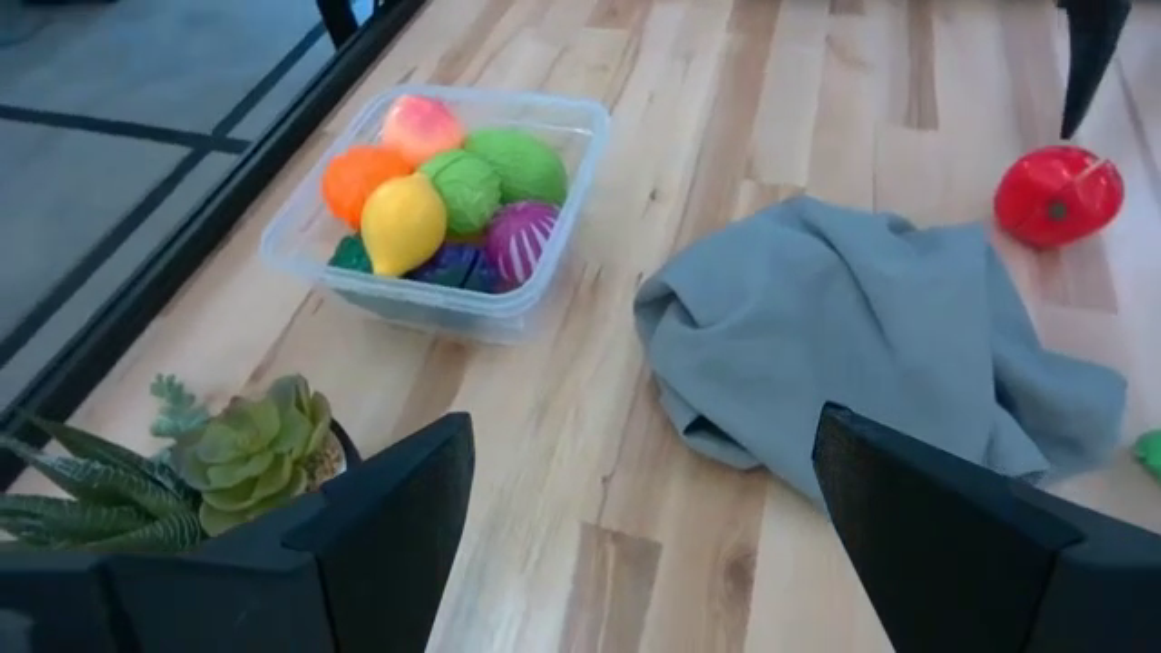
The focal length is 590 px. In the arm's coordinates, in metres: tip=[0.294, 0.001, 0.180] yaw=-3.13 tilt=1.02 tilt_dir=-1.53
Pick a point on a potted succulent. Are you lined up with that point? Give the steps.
Potted succulent: at (256, 454)
Where the gripper would land if it went straight down: (630, 640)
Error right in the image: about -0.150 m
Error up in the image: about 0.056 m
Image right, in the arm's axes = (cos(yaw), sin(yaw)) = (cos(-3.13), sin(-3.13)) = (-1.000, -0.012)
Image up, in the arm's axes = (-sin(yaw), cos(yaw)) = (0.012, -1.000)
Move = error right * image right + error up * image up = -0.150 * (-1.000, -0.012) + 0.056 * (0.012, -1.000) = (0.151, -0.054) m
Goal = tip + move = (0.294, 0.001) + (0.151, -0.054) = (0.445, -0.053) m
Distance to move = sqrt(0.151^2 + (-0.054)^2) = 0.160 m
Lined up (within 0.02 m)? 0.160 >= 0.02, so no
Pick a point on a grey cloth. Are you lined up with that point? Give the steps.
Grey cloth: at (824, 305)
Where the gripper would land if it went straight down: (630, 640)
Error right in the image: about 0.105 m
Error up in the image: about 0.141 m
Image right, in the arm's axes = (cos(yaw), sin(yaw)) = (cos(-3.13), sin(-3.13)) = (-1.000, -0.012)
Image up, in the arm's axes = (-sin(yaw), cos(yaw)) = (0.012, -1.000)
Move = error right * image right + error up * image up = 0.105 * (-1.000, -0.012) + 0.141 * (0.012, -1.000) = (-0.103, -0.142) m
Goal = tip + move = (0.294, 0.001) + (-0.103, -0.142) = (0.191, -0.141) m
Distance to move = sqrt((-0.103)^2 + (-0.142)^2) = 0.175 m
Lined up (within 0.02 m)? 0.175 >= 0.02, so no
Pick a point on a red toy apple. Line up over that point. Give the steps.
Red toy apple: at (1062, 187)
Where the gripper would land if it went straight down: (630, 640)
Error right in the image: about 0.252 m
Error up in the image: about 0.213 m
Image right, in the arm's axes = (cos(yaw), sin(yaw)) = (cos(-3.13), sin(-3.13)) = (-1.000, -0.012)
Image up, in the arm's axes = (-sin(yaw), cos(yaw)) = (0.012, -1.000)
Move = error right * image right + error up * image up = 0.252 * (-1.000, -0.012) + 0.213 * (0.012, -1.000) = (-0.249, -0.216) m
Goal = tip + move = (0.294, 0.001) + (-0.249, -0.216) = (0.045, -0.215) m
Distance to move = sqrt((-0.249)^2 + (-0.216)^2) = 0.330 m
Lined up already (within 0.02 m)? 0.330 >= 0.02, so no
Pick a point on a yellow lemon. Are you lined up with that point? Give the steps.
Yellow lemon: at (405, 211)
Where the gripper would land if it went straight down: (630, 640)
Error right in the image: about -0.109 m
Error up in the image: about 0.186 m
Image right, in the arm's axes = (cos(yaw), sin(yaw)) = (cos(-3.13), sin(-3.13)) = (-1.000, -0.012)
Image up, in the arm's axes = (-sin(yaw), cos(yaw)) = (0.012, -1.000)
Move = error right * image right + error up * image up = -0.109 * (-1.000, -0.012) + 0.186 * (0.012, -1.000) = (0.111, -0.185) m
Goal = tip + move = (0.294, 0.001) + (0.111, -0.185) = (0.405, -0.184) m
Distance to move = sqrt(0.111^2 + (-0.185)^2) = 0.216 m
Lined up (within 0.02 m)? 0.216 >= 0.02, so no
